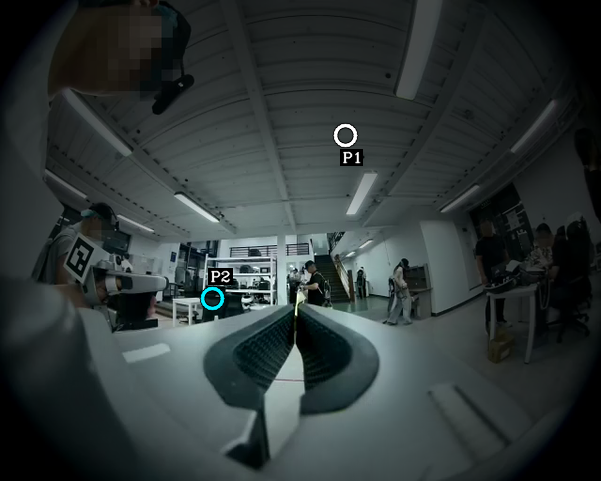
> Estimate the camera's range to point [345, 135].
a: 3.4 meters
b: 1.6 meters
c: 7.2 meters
b
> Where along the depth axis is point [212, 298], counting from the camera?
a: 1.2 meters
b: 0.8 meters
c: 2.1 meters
c
